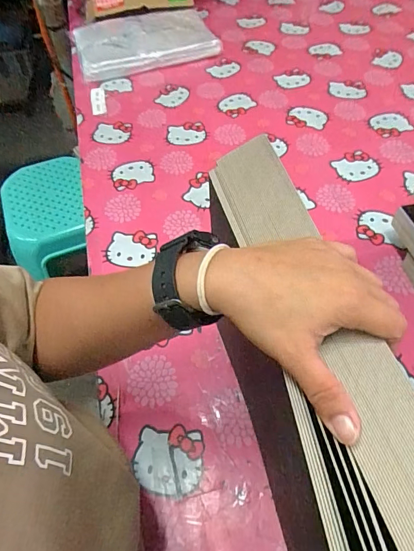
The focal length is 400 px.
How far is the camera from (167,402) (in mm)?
487

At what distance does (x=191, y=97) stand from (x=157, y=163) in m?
0.240

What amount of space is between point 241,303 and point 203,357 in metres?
0.300

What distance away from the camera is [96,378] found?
0.504 meters

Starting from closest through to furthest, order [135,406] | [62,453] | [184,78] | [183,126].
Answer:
[62,453]
[135,406]
[183,126]
[184,78]

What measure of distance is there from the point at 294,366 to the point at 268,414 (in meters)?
0.300

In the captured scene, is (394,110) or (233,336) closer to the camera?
(233,336)

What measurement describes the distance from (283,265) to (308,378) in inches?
2.65

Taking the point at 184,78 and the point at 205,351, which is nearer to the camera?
the point at 205,351

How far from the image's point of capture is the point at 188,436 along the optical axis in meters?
0.461

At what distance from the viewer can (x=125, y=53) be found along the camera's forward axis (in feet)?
3.068

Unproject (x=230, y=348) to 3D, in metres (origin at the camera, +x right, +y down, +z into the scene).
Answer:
(0.031, 0.097, 0.521)

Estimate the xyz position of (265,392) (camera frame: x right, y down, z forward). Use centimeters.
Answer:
(7.4, 14.8, 50.0)

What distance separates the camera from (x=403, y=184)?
682mm

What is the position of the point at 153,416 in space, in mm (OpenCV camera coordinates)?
(-64, 170, 477)

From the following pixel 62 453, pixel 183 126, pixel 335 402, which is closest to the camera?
pixel 335 402

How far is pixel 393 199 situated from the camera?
26.12 inches

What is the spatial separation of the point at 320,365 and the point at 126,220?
512 millimetres

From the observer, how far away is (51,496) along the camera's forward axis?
22.1 centimetres

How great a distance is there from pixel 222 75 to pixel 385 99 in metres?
0.362

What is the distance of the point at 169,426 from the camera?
1.539ft

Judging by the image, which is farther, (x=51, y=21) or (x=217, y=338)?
(x=51, y=21)

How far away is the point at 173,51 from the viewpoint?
36.66 inches
